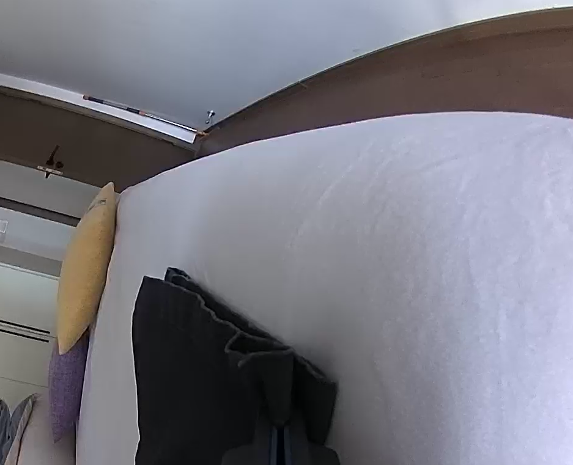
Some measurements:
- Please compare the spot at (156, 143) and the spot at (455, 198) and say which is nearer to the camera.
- It looks like the spot at (455, 198) is nearer.
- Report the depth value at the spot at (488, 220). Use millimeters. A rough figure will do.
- That's 97 millimetres.
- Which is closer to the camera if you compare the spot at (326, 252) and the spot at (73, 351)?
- The spot at (326, 252), by the look of it.
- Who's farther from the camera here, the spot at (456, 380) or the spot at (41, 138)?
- Farther: the spot at (41, 138)
